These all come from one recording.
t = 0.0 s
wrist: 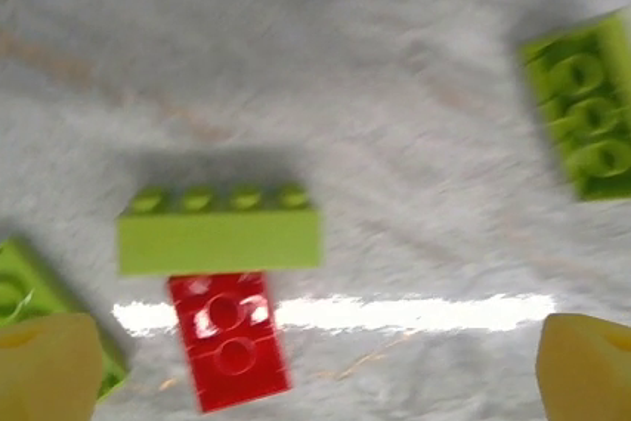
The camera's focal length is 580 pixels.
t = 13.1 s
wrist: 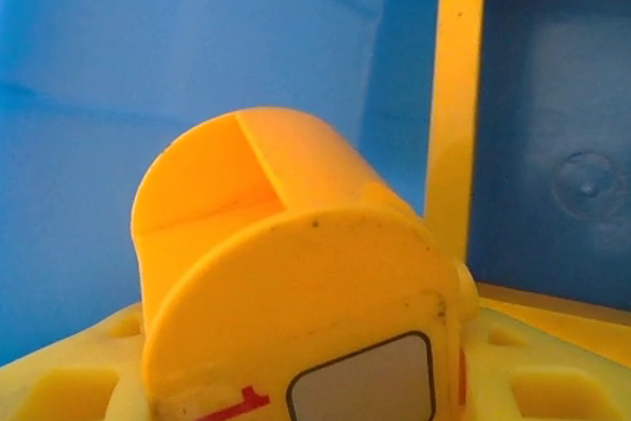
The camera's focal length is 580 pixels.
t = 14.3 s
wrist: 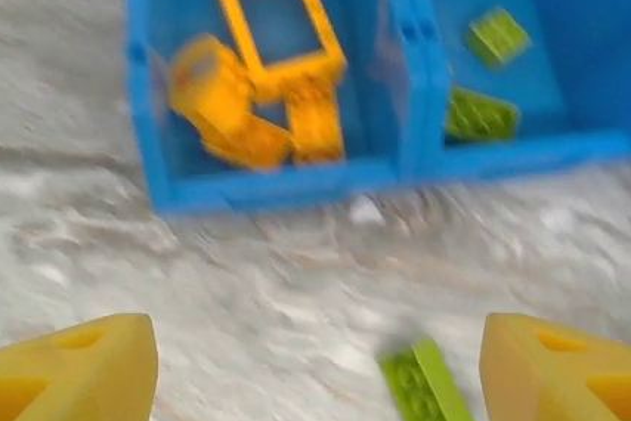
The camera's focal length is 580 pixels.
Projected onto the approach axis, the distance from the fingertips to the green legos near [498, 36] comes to 33.9 centimeters.
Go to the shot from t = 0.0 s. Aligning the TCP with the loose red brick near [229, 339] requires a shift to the left.
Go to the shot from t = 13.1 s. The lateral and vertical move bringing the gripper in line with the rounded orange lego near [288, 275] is 0.3 centimeters left and 3.1 centimeters up.
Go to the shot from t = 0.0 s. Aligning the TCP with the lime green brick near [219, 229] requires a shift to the left.
